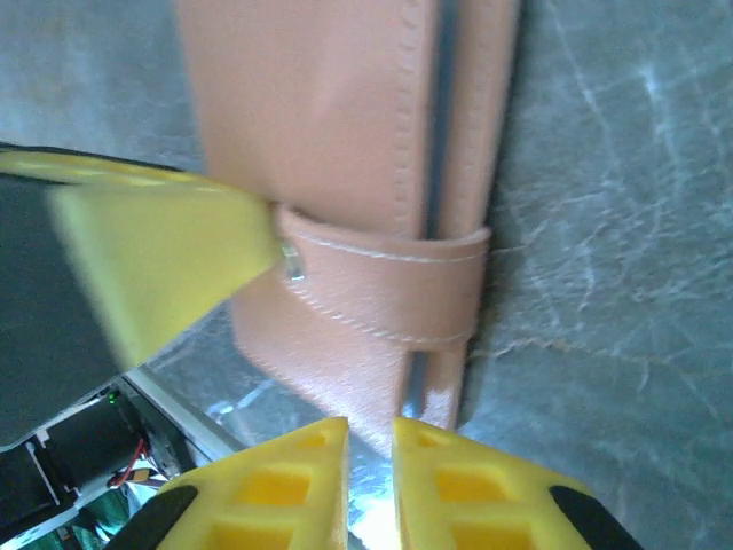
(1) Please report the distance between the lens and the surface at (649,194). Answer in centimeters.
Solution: It's roughly 6.3cm from the lens.
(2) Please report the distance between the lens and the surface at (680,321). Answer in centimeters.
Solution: It's roughly 6.7cm from the lens.
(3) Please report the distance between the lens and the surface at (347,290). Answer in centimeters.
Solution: It's roughly 9.0cm from the lens.
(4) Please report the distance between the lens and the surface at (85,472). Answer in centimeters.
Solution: It's roughly 35.4cm from the lens.
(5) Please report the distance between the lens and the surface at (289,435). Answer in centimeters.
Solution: It's roughly 8.1cm from the lens.
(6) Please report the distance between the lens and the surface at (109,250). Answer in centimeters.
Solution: It's roughly 7.9cm from the lens.
